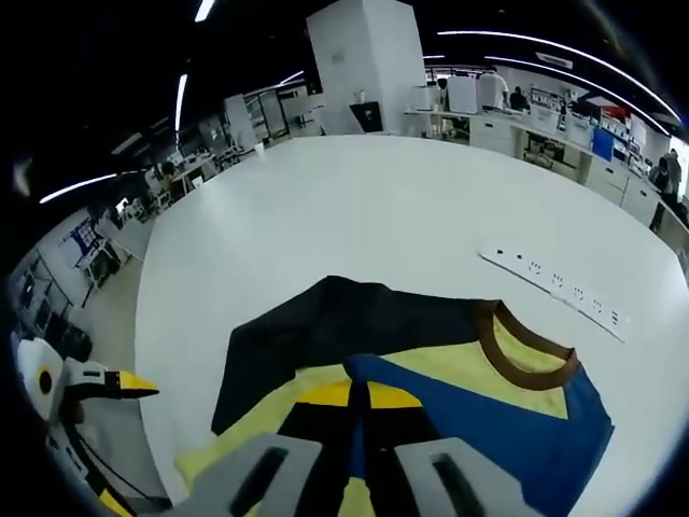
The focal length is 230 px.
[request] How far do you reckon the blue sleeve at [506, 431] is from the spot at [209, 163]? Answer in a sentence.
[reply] The estimated distance from the spot at [209, 163] to the blue sleeve at [506, 431] is 525.8 centimeters.
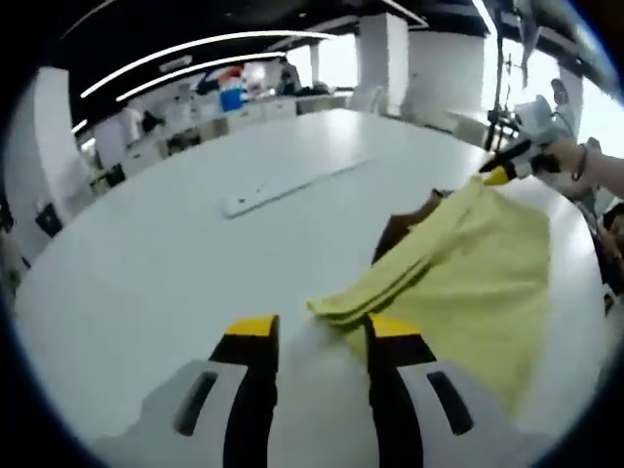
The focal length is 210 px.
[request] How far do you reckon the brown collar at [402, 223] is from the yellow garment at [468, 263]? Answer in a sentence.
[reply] The estimated distance from the yellow garment at [468, 263] to the brown collar at [402, 223] is 8.4 centimeters.
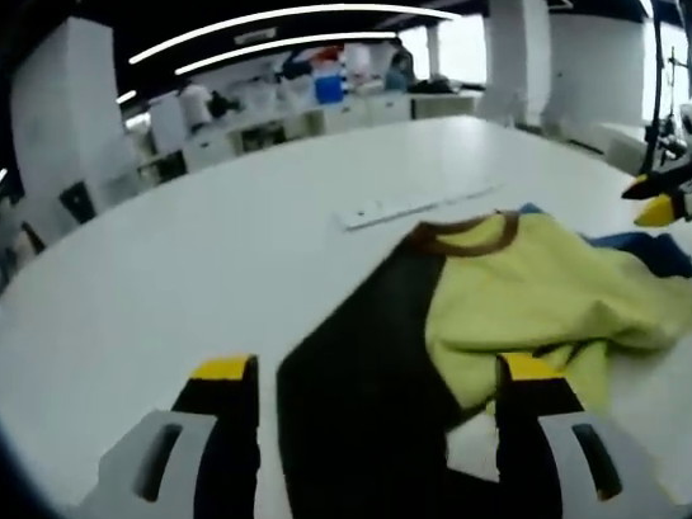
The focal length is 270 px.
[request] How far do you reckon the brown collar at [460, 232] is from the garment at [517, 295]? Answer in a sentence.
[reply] The estimated distance from the garment at [517, 295] to the brown collar at [460, 232] is 10.2 centimeters.
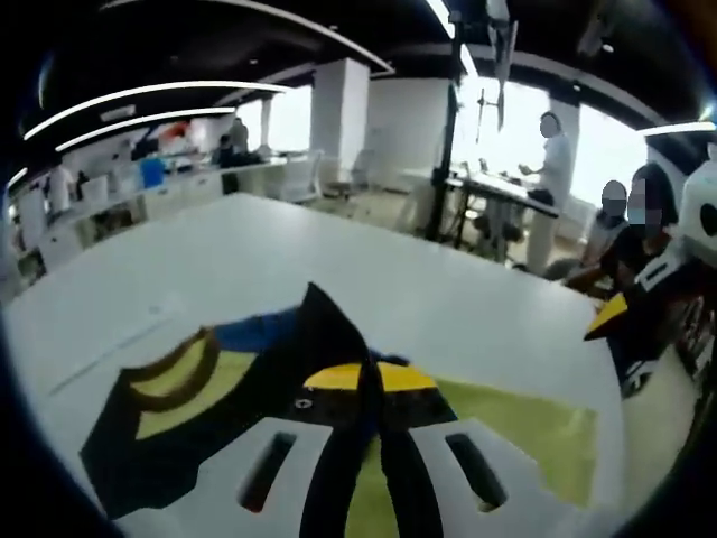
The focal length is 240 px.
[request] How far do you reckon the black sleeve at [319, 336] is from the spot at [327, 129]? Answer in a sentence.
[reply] The estimated distance from the spot at [327, 129] to the black sleeve at [319, 336] is 430.0 centimeters.
